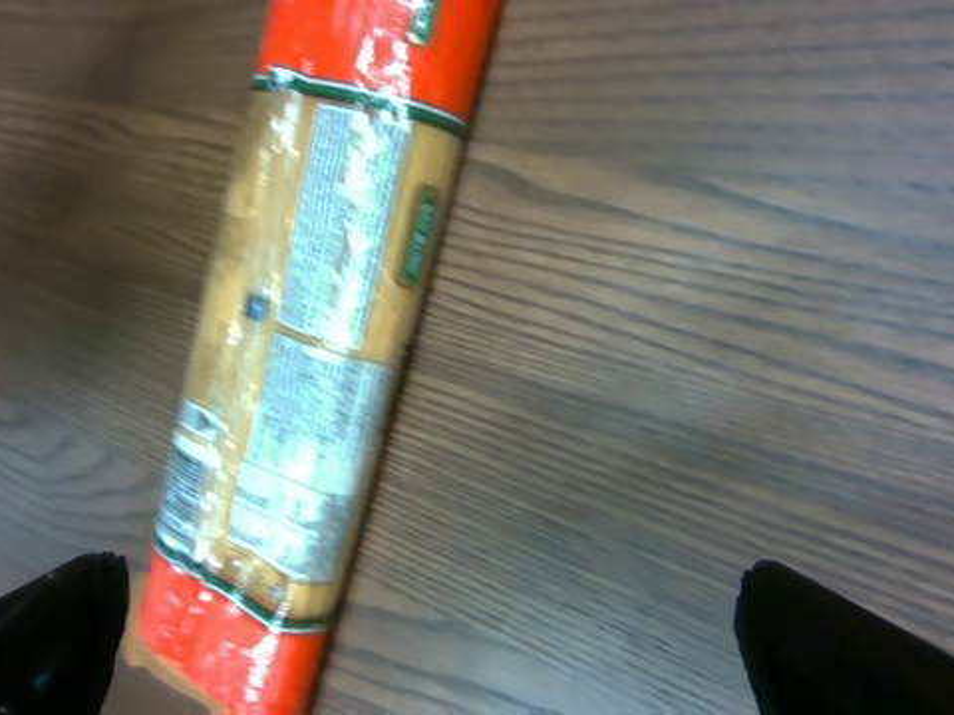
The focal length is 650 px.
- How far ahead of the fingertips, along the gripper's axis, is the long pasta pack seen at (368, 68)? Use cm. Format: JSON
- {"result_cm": 15.0}
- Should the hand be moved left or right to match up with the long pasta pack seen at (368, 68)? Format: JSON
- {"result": "left"}
